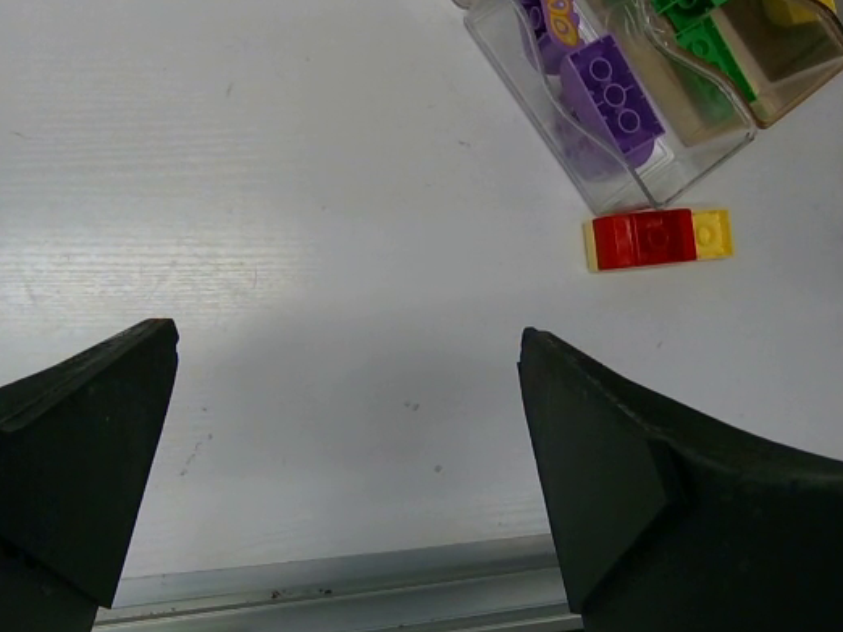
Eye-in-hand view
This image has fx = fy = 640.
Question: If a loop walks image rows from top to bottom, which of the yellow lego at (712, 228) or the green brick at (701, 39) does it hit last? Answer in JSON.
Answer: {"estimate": "the yellow lego"}

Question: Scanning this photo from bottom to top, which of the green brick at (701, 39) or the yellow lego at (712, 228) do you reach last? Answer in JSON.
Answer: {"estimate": "the green brick"}

